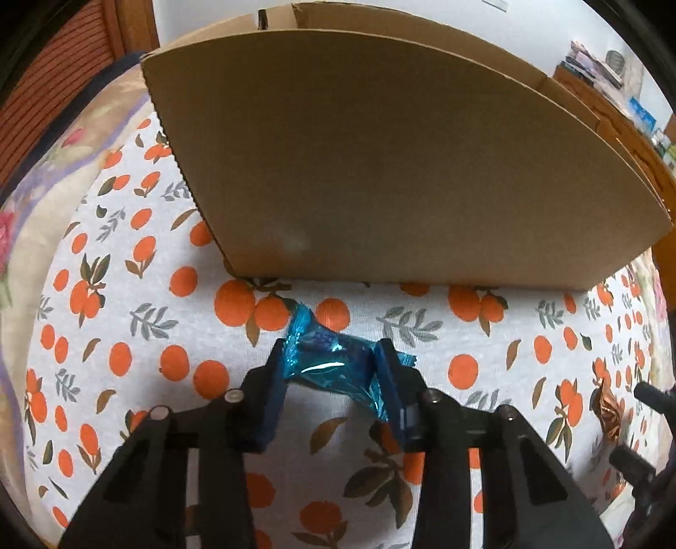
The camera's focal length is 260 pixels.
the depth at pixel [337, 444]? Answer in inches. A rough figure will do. about 4 in
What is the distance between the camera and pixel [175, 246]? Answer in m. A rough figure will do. about 0.15 m
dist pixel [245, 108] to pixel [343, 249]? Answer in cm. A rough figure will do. about 7 cm
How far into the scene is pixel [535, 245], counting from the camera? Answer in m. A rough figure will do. about 0.10 m
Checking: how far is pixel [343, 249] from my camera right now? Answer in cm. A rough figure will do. about 11 cm
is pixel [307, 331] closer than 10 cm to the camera no
